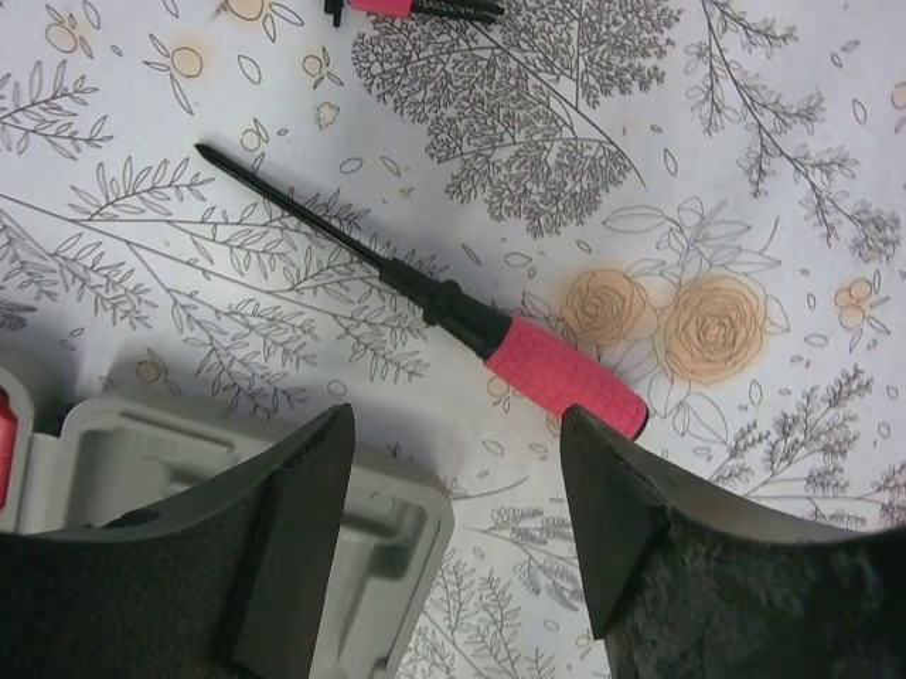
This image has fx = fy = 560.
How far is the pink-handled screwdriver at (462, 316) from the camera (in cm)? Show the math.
Physical size: about 16.0 cm
Edges: (196, 146), (641, 430)
Size in pixels = sqrt((641 - 196)^2 + (430 - 146)^2) = 528 px
Distance = focal length * physical size / size in pixels = 560 * 16.0 / 528 = 17.0 cm
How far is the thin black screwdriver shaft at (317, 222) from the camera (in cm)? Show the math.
Physical size: about 6.5 cm
Edges: (195, 145), (384, 265)
Size in pixels = sqrt((384 - 195)^2 + (265 - 145)^2) = 224 px
Distance = focal length * physical size / size in pixels = 560 * 6.5 / 224 = 16.2 cm
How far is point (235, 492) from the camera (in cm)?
8.4
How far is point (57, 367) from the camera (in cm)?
17.9
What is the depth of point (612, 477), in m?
0.098
